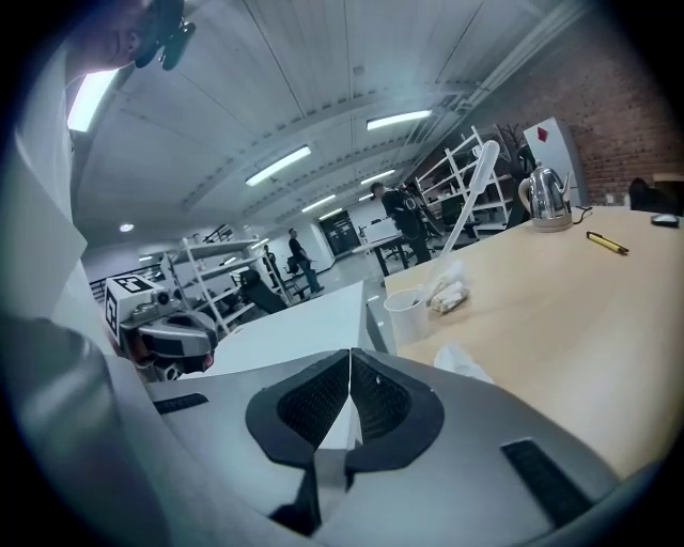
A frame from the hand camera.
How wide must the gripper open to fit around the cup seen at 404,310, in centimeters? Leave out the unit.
5.9
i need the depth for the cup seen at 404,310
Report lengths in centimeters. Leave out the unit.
23.1
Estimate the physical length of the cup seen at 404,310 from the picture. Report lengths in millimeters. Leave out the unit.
91
